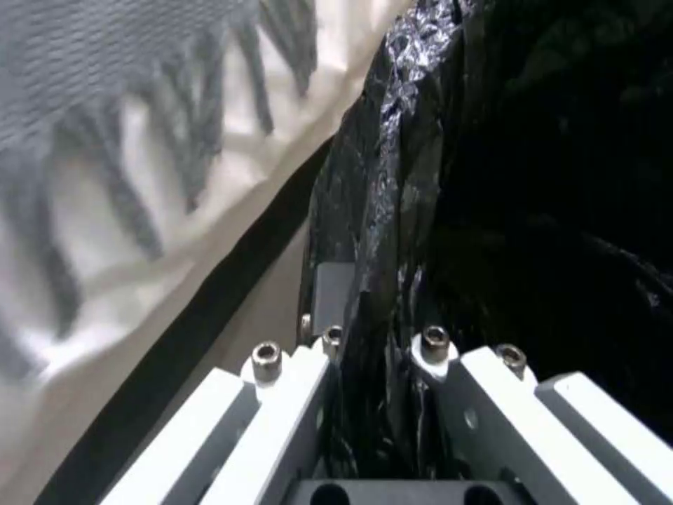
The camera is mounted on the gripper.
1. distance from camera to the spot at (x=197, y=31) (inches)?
11.8in
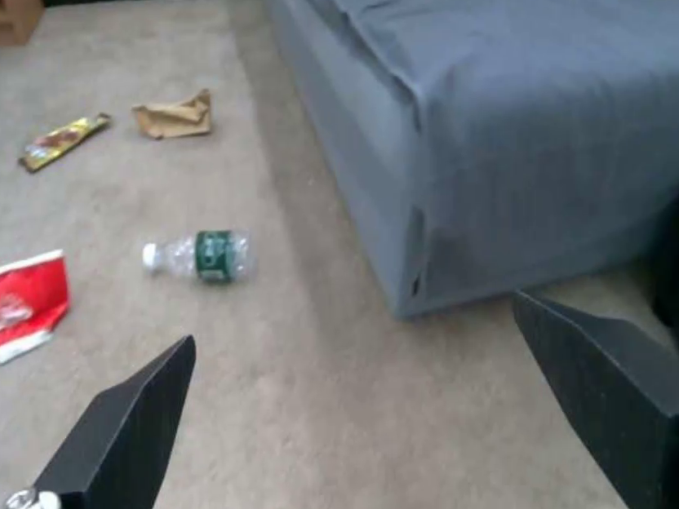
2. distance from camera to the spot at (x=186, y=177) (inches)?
33.0in
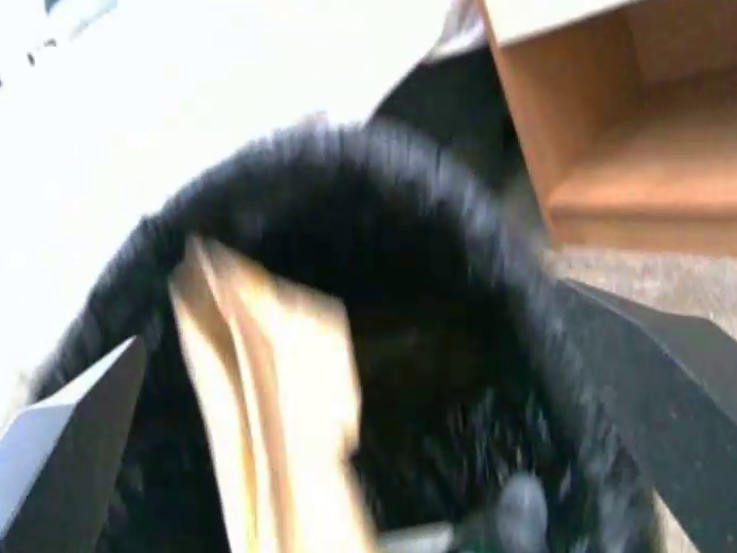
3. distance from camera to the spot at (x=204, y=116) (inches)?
22.1in
